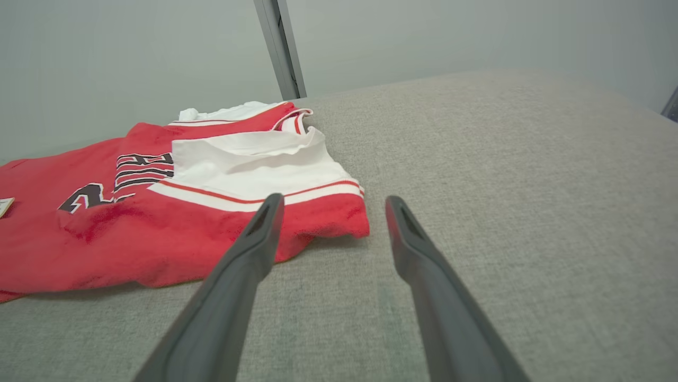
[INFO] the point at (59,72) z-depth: 608 millimeters.
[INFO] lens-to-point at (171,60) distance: 604 millimeters.
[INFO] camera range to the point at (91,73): 613 millimeters.
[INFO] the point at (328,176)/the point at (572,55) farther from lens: The point at (572,55).
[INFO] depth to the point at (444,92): 315 millimeters.
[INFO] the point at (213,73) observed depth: 626 millimeters.
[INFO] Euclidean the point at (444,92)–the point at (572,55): 531 millimeters.
